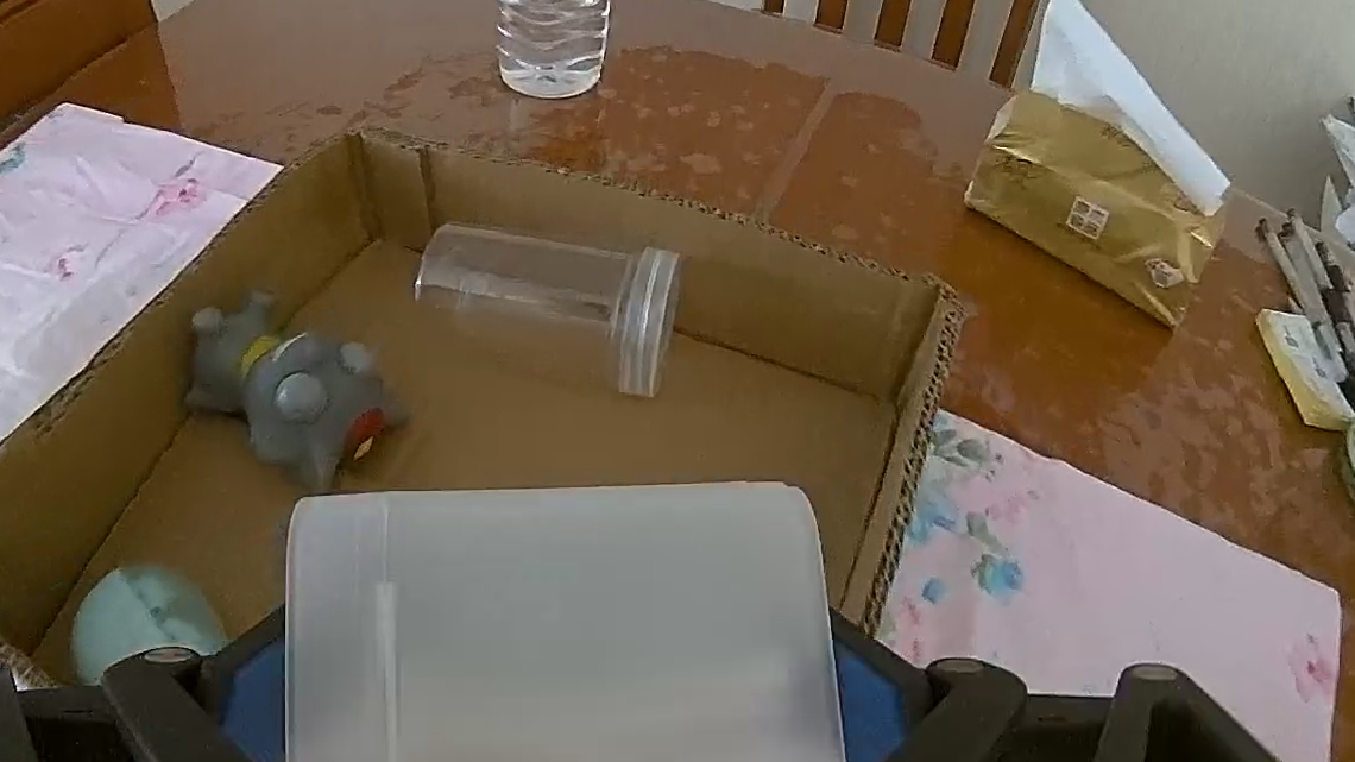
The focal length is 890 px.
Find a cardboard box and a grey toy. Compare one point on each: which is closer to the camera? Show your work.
Cardboard box: at (806, 363), depth ≈ 33.5 cm
Grey toy: at (310, 395), depth ≈ 28.0 cm
Depths: 28.0 < 33.5
Closer to the camera: grey toy
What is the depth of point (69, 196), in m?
0.437
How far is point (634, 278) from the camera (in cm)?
30.1
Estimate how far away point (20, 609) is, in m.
0.259
